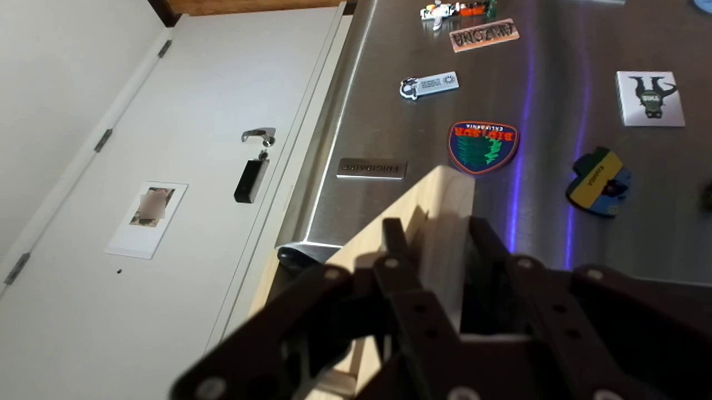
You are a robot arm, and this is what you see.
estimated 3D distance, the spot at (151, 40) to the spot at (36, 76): 0.74 m.
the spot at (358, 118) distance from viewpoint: 0.53 m.
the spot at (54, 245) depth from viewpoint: 1.68 m.
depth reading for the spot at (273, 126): 1.77 m.
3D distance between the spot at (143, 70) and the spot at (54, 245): 1.09 m.
